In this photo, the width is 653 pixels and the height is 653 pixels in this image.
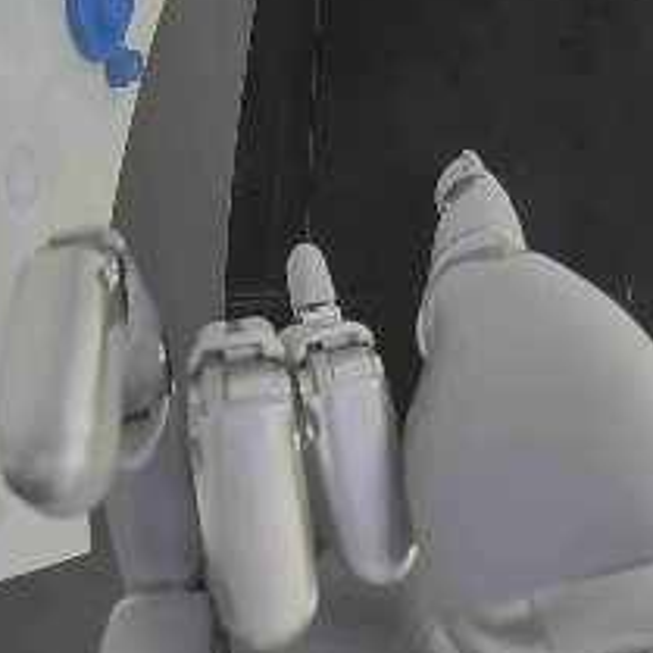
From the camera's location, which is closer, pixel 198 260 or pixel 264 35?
pixel 198 260

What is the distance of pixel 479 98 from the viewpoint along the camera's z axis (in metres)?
0.90

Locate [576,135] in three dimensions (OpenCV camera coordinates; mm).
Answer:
(637, -400, 913)

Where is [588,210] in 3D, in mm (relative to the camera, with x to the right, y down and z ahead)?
(660, -233, 910)

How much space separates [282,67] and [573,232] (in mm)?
771

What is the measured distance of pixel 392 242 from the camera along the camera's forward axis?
87.6cm

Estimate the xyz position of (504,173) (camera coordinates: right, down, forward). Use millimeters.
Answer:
(408, -288, 894)

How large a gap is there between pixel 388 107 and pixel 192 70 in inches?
23.32

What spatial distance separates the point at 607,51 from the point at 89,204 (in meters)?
1.30

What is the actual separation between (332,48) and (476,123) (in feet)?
1.21

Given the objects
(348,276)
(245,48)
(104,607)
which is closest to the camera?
(104,607)

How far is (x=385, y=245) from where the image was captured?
876mm

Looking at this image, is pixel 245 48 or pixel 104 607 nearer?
pixel 104 607

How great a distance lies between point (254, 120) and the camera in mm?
881

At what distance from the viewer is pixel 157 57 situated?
31.8 cm

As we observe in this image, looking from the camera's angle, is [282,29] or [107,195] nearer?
[107,195]

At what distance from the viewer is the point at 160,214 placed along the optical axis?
364 millimetres

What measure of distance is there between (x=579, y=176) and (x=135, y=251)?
1.02 metres

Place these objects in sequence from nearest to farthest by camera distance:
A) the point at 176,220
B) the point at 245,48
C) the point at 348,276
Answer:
the point at 176,220 → the point at 245,48 → the point at 348,276

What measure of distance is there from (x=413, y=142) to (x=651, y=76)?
0.84 m

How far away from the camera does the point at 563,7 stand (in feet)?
3.00

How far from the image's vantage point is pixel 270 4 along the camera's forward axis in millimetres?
887

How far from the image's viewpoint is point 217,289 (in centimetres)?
55.3
